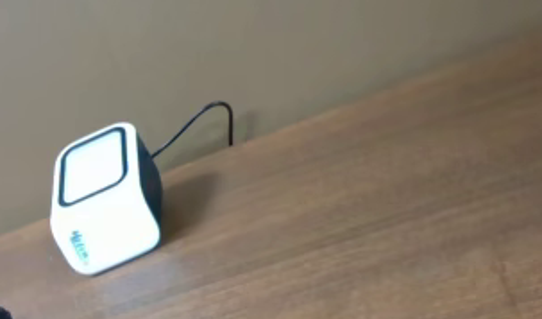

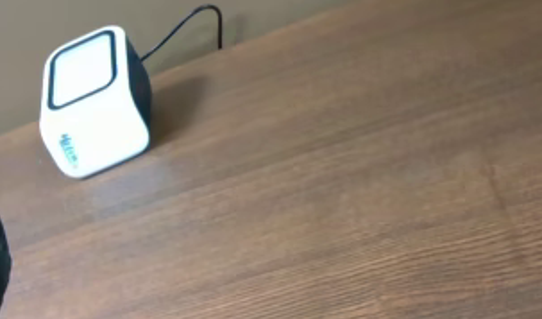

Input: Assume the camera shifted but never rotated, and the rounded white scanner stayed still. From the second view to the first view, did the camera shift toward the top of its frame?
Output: yes
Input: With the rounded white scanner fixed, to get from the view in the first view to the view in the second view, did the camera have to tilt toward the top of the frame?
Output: no
